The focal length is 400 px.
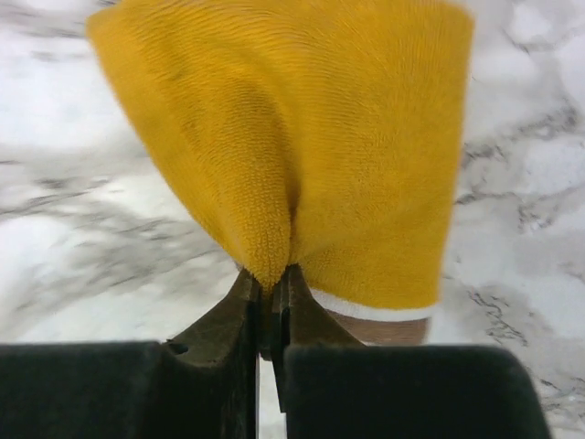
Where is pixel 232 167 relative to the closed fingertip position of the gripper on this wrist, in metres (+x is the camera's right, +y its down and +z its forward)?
(-0.016, -0.039, 0.003)

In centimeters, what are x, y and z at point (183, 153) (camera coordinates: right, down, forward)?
(-4.4, -2.7, 15.9)

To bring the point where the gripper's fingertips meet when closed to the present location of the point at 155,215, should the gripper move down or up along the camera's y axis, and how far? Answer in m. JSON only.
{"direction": "up", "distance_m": 0.021}

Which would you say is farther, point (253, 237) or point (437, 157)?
point (437, 157)

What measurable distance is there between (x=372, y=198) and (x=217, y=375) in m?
0.135

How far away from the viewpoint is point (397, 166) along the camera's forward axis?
6.78 inches

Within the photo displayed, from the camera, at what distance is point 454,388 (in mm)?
31

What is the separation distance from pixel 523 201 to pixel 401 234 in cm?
6.7

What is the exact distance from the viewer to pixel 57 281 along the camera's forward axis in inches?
8.00

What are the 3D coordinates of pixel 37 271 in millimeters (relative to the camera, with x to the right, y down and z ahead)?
(-132, 27, 202)

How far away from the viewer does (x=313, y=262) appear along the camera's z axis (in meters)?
0.168

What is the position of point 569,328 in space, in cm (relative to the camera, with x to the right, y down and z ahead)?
(14.3, 5.6, 20.2)

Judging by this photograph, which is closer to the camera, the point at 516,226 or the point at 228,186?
the point at 228,186

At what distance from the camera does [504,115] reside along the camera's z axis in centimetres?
18.7

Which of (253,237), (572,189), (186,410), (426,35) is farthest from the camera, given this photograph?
(572,189)

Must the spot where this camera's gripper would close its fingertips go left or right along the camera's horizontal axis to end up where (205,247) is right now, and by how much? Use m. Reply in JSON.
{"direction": "left", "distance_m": 0.037}

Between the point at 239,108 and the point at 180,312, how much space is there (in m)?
0.110

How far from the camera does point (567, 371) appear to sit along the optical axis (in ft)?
0.674

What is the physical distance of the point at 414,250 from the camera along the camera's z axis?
182 mm

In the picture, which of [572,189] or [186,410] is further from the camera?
[572,189]

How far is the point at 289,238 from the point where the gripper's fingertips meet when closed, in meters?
0.014

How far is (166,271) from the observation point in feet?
0.659

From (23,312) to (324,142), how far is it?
18.0 centimetres

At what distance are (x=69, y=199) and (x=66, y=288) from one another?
4.7cm

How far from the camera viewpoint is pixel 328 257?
16.9 cm

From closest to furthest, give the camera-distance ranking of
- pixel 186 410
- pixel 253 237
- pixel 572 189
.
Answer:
1. pixel 186 410
2. pixel 253 237
3. pixel 572 189
